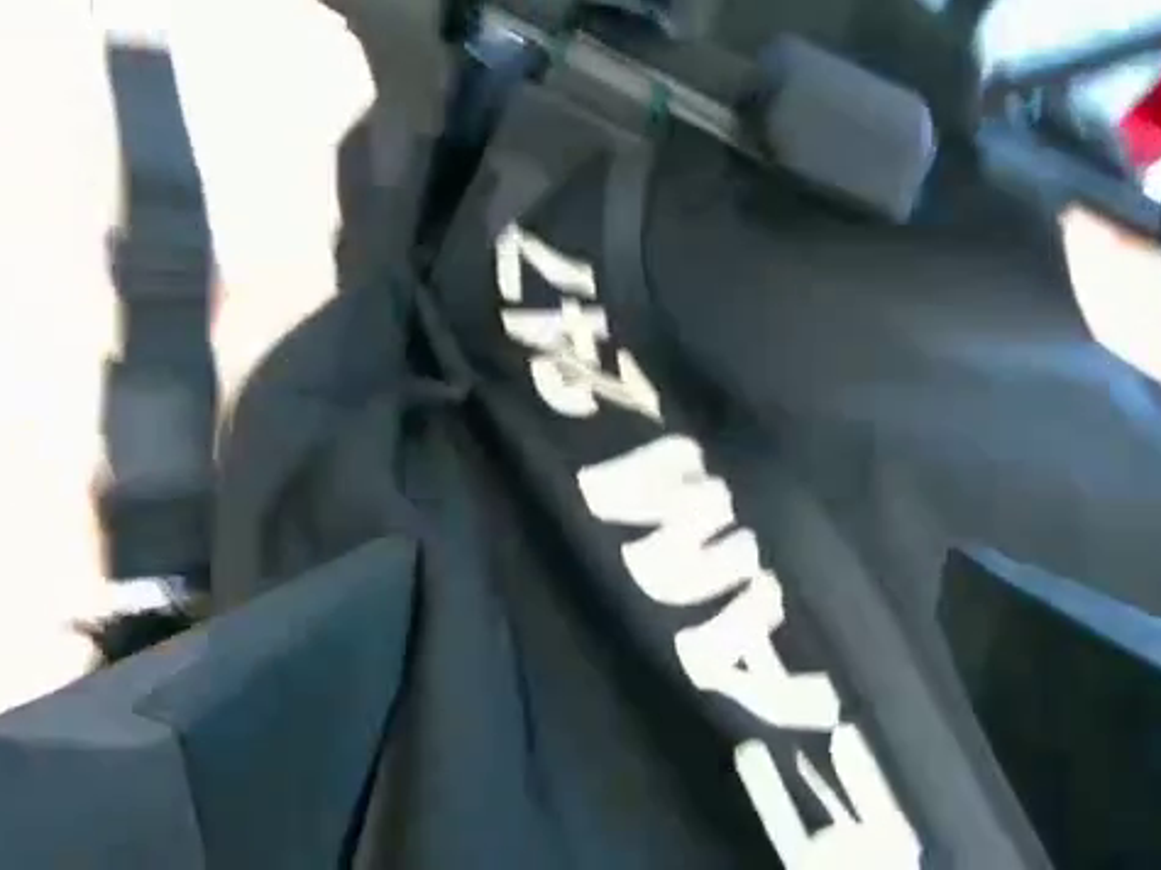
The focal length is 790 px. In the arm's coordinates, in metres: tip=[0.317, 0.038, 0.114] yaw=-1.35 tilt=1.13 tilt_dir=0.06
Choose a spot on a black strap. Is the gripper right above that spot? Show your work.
Black strap: at (157, 394)
Where the gripper would land: (495, 828)
Error right in the image ≈ -0.114 m
Error up in the image ≈ 0.107 m
Image right, in the arm's axes = (cos(yaw), sin(yaw)) = (cos(-1.35), sin(-1.35)) = (0.219, -0.976)
Image up, in the arm's axes = (-sin(yaw), cos(yaw)) = (0.976, 0.219)
Move = error right × image right + error up × image up = -0.114 × (0.219, -0.976) + 0.107 × (0.976, 0.219) = (0.079, 0.135) m
New position = tip + move = (0.317, 0.038) + (0.079, 0.135) = (0.396, 0.173) m
Length of the move = √(0.079² + 0.135²) = 0.156 m
Lined up (within 0.02 m)? 0.156 ≥ 0.02, so no
